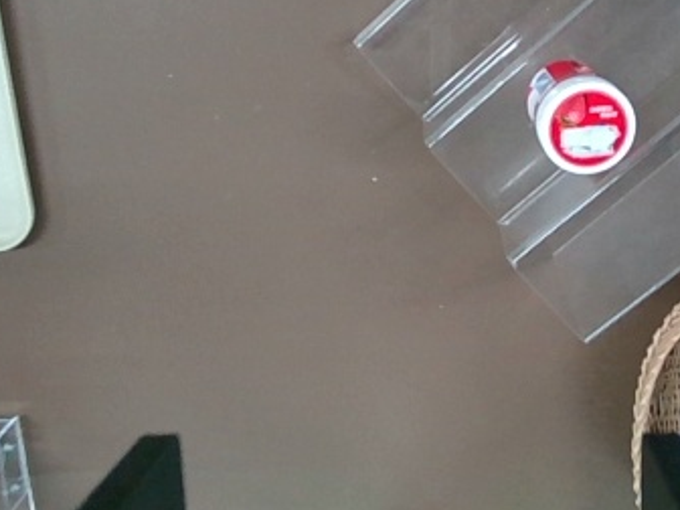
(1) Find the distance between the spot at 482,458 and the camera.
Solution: About 28.4 inches
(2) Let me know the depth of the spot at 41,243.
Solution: About 26.9 inches
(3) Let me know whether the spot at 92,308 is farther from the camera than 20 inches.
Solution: Yes
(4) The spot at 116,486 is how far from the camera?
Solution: About 5.2 inches
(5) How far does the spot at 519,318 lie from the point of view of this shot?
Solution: About 26.1 inches
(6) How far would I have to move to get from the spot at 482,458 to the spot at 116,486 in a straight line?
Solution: About 24.6 inches
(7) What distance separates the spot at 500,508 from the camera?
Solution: About 29.1 inches
